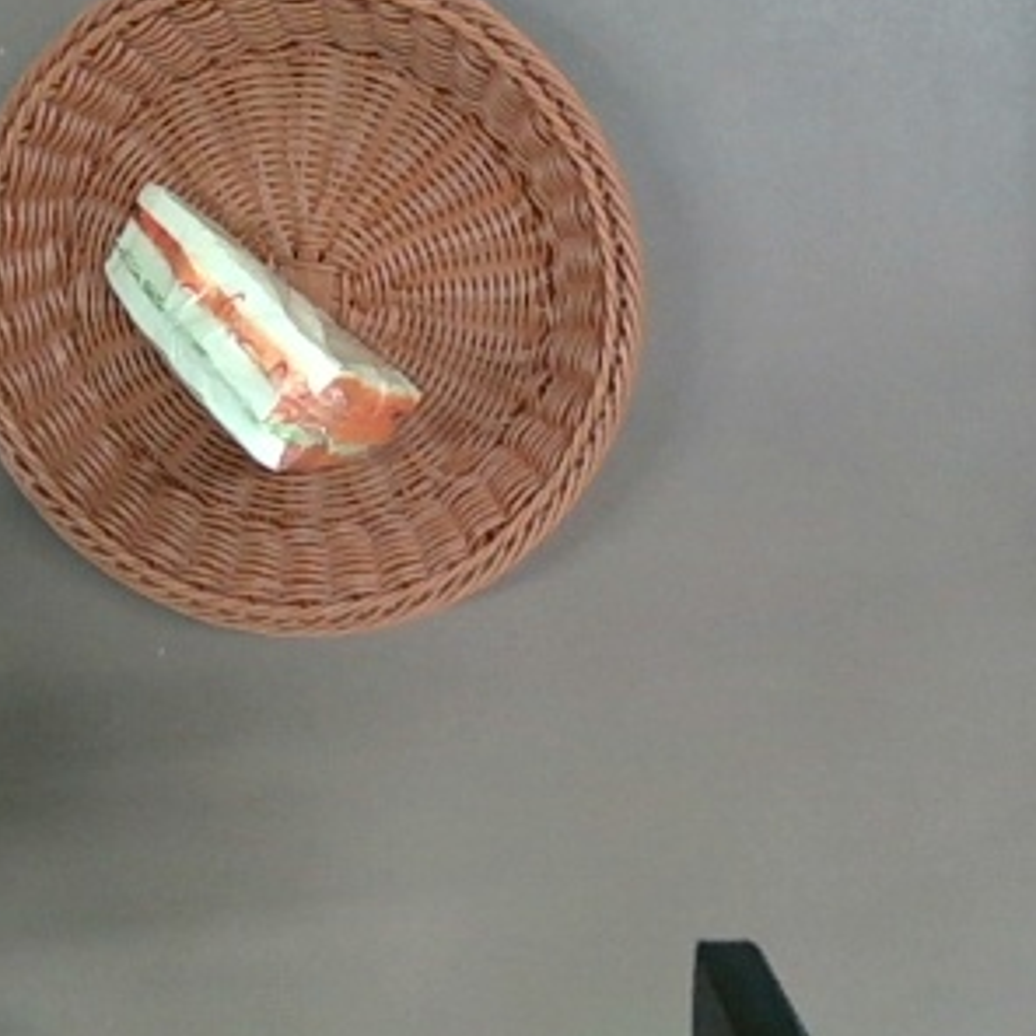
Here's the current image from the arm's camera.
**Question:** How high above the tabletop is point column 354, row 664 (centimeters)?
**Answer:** It's 0.0 centimeters up.

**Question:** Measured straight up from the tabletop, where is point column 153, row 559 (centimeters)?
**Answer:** Its height is 4.3 centimeters.

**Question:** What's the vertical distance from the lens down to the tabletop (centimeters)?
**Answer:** It's 63.5 centimeters up.

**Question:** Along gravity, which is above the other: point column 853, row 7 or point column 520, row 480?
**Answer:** It's point column 520, row 480.

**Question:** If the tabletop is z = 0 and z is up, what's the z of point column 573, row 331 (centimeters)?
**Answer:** Its height is 3.0 centimeters.

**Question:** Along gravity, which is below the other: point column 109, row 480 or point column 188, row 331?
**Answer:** It's point column 109, row 480.

